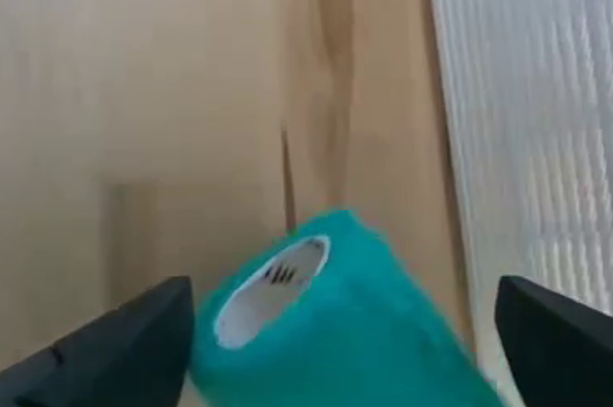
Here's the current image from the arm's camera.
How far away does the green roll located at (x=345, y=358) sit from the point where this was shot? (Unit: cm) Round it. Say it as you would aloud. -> nine centimetres
